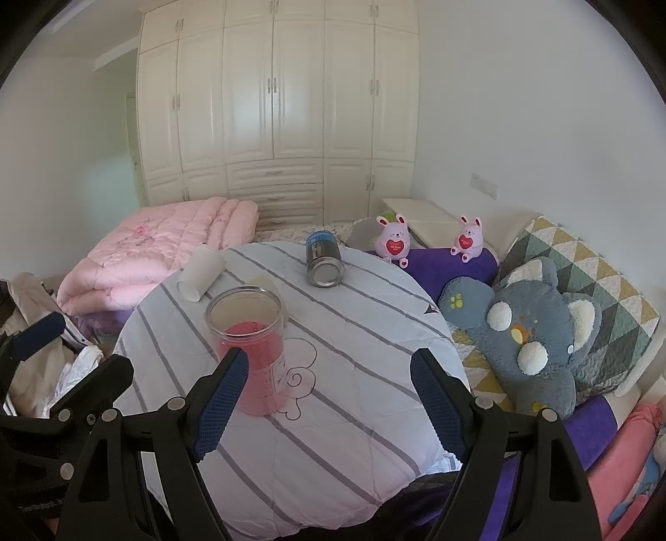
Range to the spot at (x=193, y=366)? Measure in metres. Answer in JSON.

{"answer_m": 0.30}

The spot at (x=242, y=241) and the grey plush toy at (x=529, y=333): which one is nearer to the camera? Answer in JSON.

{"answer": "grey plush toy at (x=529, y=333)"}

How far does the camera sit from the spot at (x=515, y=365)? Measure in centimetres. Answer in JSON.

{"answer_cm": 55}

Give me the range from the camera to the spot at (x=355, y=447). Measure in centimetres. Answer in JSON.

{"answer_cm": 22}

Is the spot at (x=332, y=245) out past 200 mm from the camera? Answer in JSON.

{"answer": true}

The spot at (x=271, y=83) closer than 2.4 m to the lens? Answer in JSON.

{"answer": true}

